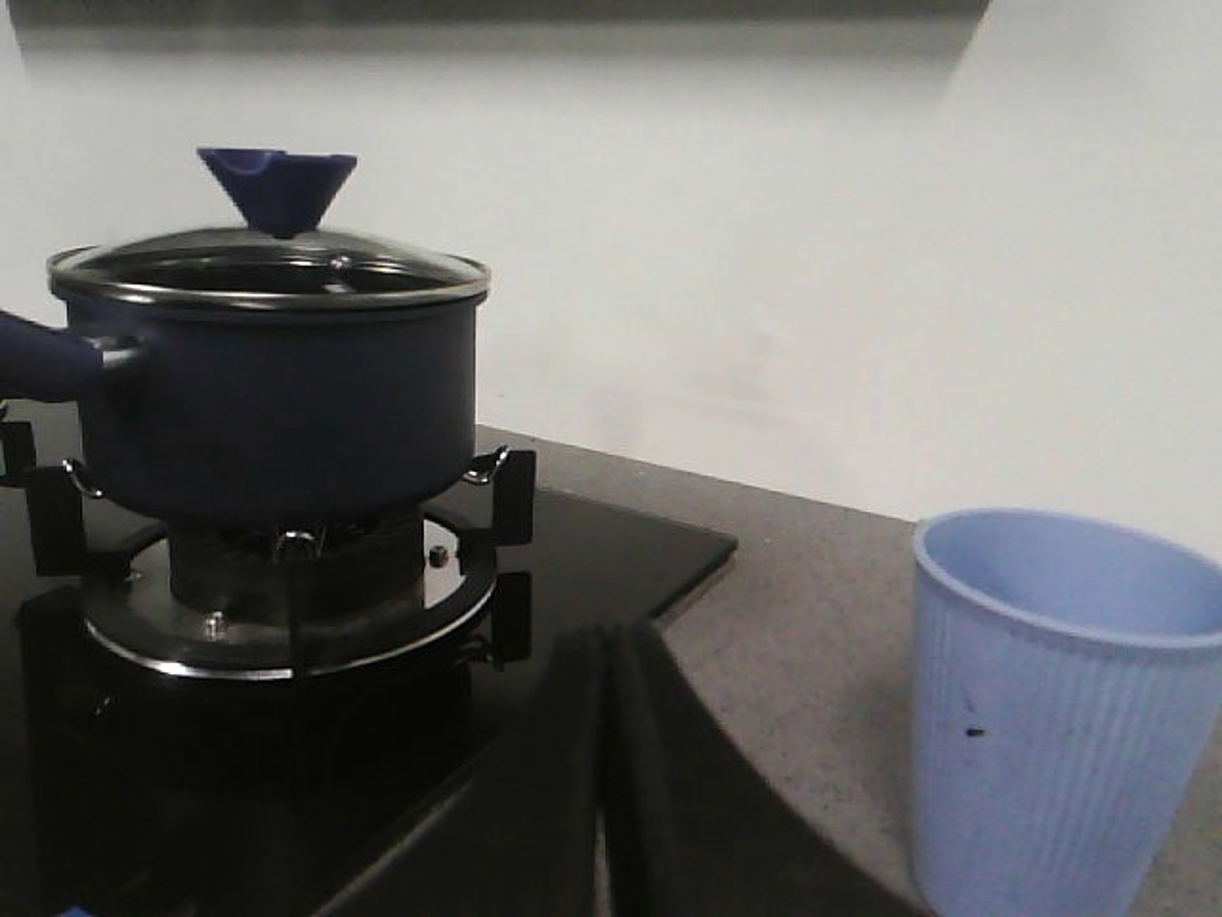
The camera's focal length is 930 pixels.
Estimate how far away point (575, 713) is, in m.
0.083
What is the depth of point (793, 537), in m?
0.526
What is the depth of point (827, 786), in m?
0.325
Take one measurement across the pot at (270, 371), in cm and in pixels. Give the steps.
Real size ≈ 14.4 cm
Edges: (226, 524), (256, 151)
Apparent size = sqrt((256 - 226)^2 + (524 - 151)^2) = 374 px
